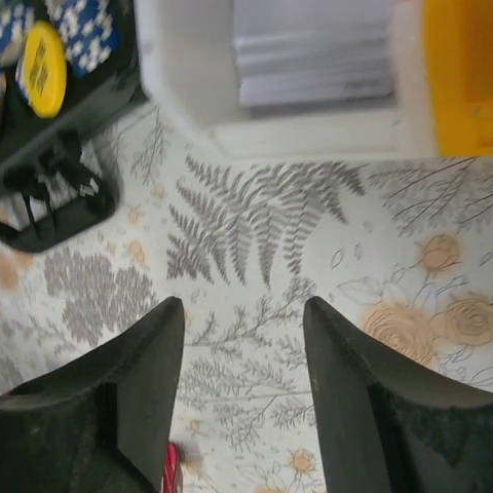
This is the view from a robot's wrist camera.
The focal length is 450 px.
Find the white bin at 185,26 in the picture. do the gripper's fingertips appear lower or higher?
lower
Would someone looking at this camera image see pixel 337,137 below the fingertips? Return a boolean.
false
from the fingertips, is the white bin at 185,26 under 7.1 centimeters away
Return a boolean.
false
